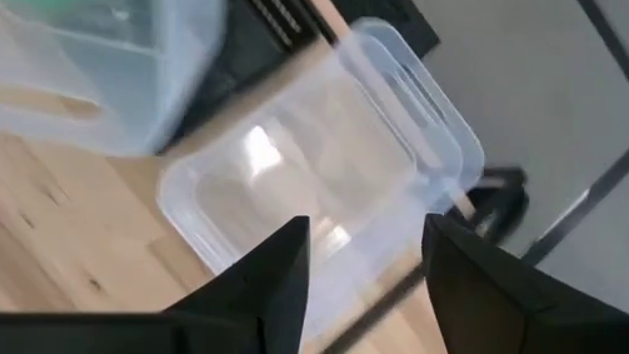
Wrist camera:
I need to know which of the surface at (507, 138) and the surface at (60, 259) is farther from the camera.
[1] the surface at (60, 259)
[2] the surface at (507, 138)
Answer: 2
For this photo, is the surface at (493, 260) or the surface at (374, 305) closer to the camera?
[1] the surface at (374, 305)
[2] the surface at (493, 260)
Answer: 2
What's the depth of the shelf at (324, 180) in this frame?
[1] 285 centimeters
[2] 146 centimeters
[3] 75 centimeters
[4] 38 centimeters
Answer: 4
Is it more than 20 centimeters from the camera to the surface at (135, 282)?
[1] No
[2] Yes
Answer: 2
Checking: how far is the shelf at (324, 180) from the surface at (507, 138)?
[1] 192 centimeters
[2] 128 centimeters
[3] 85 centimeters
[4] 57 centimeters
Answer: 2
